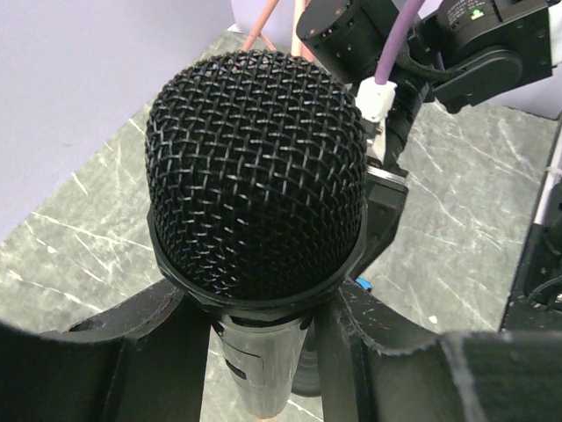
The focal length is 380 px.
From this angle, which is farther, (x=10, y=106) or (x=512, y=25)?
(x=10, y=106)

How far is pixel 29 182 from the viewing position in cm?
62.0

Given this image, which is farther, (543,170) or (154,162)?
(543,170)

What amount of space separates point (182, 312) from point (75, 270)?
0.56 metres

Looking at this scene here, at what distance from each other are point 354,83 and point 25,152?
1.828ft

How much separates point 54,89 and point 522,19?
2.092ft

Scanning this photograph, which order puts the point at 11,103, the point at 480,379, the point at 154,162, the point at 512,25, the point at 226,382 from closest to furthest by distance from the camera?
the point at 480,379 < the point at 154,162 < the point at 512,25 < the point at 226,382 < the point at 11,103

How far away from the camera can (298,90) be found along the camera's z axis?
7.3 cm

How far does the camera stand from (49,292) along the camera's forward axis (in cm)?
54.9

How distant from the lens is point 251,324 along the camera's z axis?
9.4 cm

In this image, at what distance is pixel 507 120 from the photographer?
65.1 centimetres

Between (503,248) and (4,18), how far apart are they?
0.76 metres

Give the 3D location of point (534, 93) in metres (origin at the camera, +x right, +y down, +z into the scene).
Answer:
(0.454, -0.210, 0.671)

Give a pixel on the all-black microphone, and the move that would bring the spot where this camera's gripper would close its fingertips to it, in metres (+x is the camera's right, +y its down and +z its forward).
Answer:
(256,176), offset (0.001, -0.024, -0.084)

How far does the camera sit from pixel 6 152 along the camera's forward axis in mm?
575

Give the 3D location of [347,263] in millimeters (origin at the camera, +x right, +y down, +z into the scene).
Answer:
(15, 12, 87)

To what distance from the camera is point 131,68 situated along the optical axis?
707 mm

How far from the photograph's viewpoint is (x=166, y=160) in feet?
0.22
